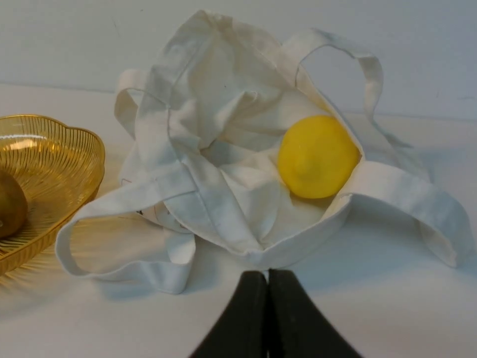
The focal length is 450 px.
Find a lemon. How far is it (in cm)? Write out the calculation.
Position in the image: (319, 154)
Opposite edges: (283, 182), (348, 134)
Apparent size = √((348 − 283)² + (182 − 134)²) = 81 px
Actual size ≈ 6.1 cm
Distance from the camera = focal length × actual size ÷ apparent size = 450 × 6.1 ÷ 81 = 33.9 cm
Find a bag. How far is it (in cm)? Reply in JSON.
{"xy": [226, 88], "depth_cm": 46.8}
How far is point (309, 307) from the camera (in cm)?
9.4
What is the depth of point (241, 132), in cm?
48.5
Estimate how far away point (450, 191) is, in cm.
43.3
